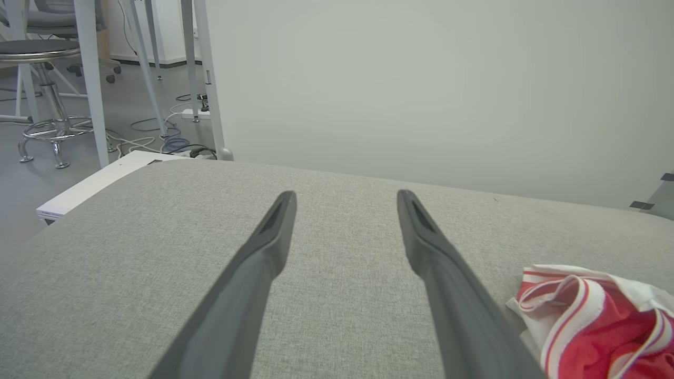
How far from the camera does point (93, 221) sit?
31.1cm

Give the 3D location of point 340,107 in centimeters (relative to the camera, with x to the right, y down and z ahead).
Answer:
(1.1, -18.1, 63.9)

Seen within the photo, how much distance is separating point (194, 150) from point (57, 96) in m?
0.589

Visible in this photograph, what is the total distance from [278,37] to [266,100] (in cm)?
15.3

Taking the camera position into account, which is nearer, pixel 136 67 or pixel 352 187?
pixel 352 187

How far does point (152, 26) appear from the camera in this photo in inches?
88.23

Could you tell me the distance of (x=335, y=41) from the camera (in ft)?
1.843

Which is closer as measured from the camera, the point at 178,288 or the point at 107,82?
the point at 178,288

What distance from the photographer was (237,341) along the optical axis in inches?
2.24

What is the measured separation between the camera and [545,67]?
525mm

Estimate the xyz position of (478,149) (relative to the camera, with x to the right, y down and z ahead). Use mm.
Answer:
(357, -78, 642)

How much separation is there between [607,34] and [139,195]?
0.884 m

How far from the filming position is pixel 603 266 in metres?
0.315

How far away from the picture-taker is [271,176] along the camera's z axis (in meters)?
0.431

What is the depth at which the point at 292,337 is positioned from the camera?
213 mm

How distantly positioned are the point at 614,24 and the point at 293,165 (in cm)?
77.1

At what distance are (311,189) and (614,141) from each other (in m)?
0.729

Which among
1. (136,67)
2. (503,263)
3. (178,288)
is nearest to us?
(178,288)

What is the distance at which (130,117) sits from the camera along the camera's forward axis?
59.52 inches

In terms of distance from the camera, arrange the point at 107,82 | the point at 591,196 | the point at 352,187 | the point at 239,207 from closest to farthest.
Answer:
the point at 239,207
the point at 352,187
the point at 591,196
the point at 107,82

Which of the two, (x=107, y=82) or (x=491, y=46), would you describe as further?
(x=107, y=82)

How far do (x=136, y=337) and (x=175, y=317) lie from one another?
30 mm

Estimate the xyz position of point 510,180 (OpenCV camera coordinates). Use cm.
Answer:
(46.2, 0.2, 67.3)
